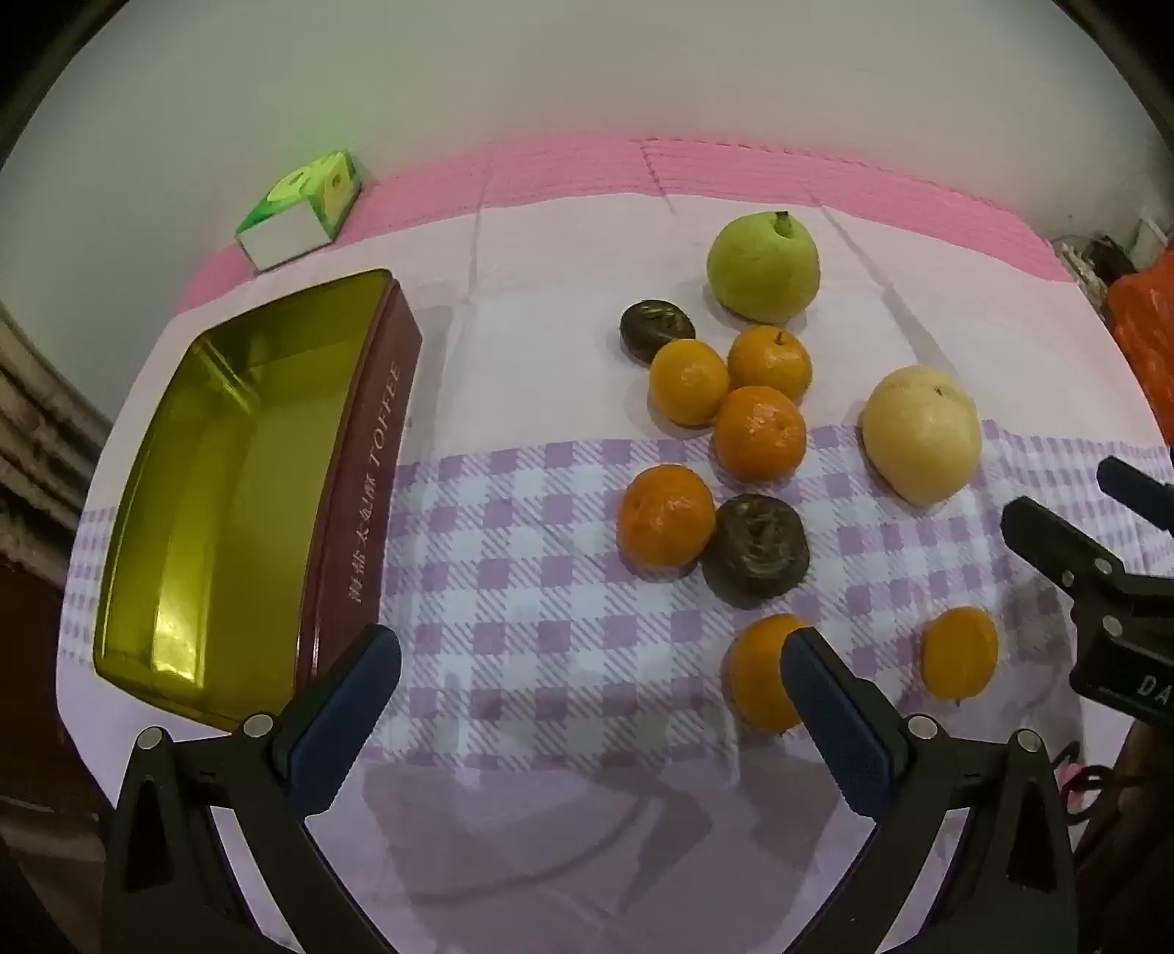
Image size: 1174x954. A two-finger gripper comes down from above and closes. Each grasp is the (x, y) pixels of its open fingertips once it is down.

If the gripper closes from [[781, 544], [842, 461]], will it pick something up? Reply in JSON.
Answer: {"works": false, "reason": "misses"}

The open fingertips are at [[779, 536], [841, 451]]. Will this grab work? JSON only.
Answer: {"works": false, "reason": "misses"}

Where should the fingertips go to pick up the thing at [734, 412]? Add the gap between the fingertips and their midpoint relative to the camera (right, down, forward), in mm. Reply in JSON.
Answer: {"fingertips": [[676, 459], [745, 384]], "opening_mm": 57, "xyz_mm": [57, -35, 196]}

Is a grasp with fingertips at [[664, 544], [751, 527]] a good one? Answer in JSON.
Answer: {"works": false, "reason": "too_narrow"}

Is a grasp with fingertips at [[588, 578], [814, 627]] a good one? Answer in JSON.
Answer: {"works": false, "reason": "slips"}

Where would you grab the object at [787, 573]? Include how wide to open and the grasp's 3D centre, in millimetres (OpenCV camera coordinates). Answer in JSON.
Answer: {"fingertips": [[601, 561], [802, 510]], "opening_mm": 87, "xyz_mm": [47, 16, 172]}

